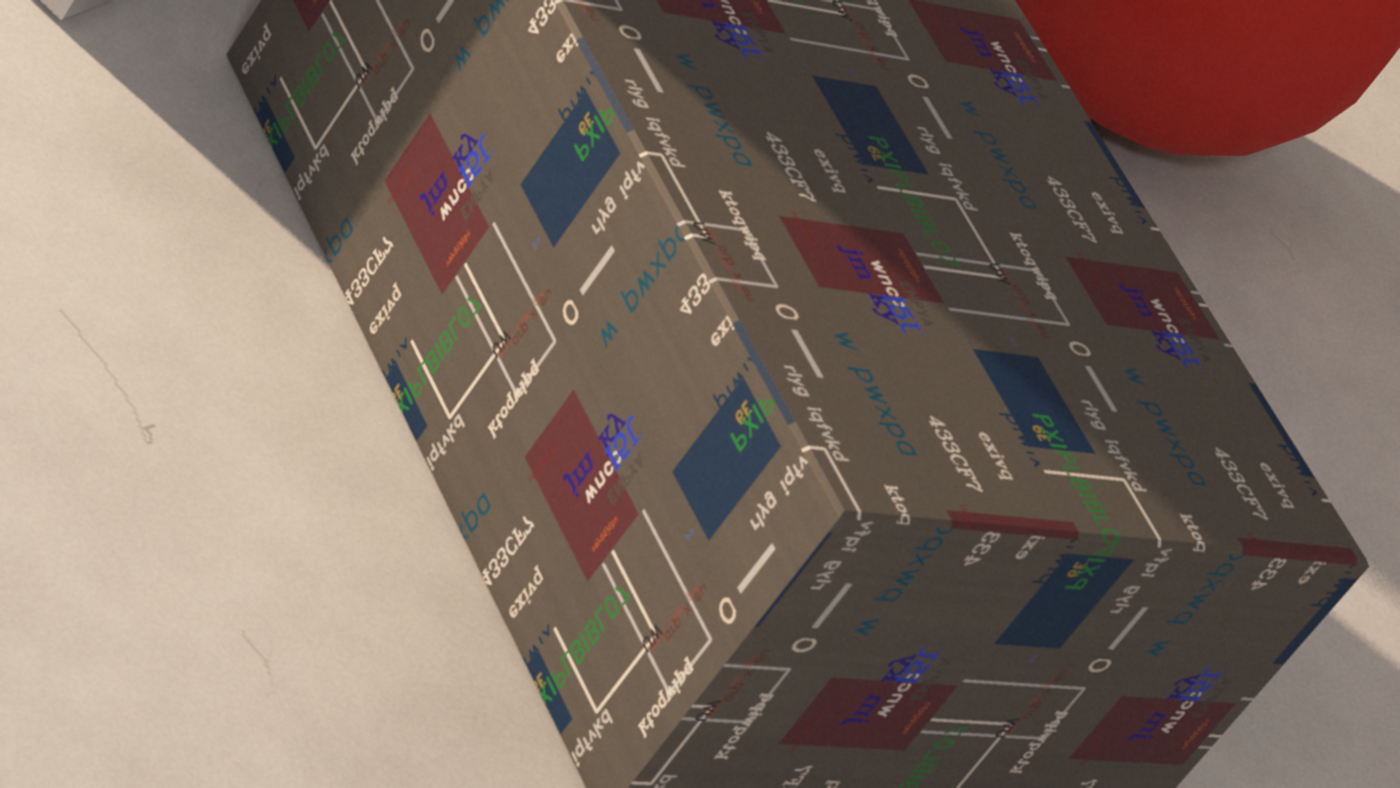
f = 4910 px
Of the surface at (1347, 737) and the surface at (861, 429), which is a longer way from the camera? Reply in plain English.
In this photo, of the surface at (1347, 737) and the surface at (861, 429), the more distant one is the surface at (1347, 737).
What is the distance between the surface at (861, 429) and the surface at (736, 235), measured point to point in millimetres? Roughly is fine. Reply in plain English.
Between the surface at (861, 429) and the surface at (736, 235), the distance is 37 mm.
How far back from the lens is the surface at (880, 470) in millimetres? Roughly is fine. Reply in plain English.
The distance between the lens and the surface at (880, 470) is 668 mm.
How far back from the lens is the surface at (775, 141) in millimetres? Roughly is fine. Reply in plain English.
The distance between the lens and the surface at (775, 141) is 717 mm.
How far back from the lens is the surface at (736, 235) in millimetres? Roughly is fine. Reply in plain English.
Along the camera's viewing axis, the surface at (736, 235) is 692 mm out.
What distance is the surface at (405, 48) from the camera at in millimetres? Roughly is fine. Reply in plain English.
The range from the camera to the surface at (405, 48) is 741 mm.
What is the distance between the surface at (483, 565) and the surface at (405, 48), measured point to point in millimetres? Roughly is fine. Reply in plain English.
In the real scene, the surface at (483, 565) and the surface at (405, 48) are separated by 82 mm, point to point.
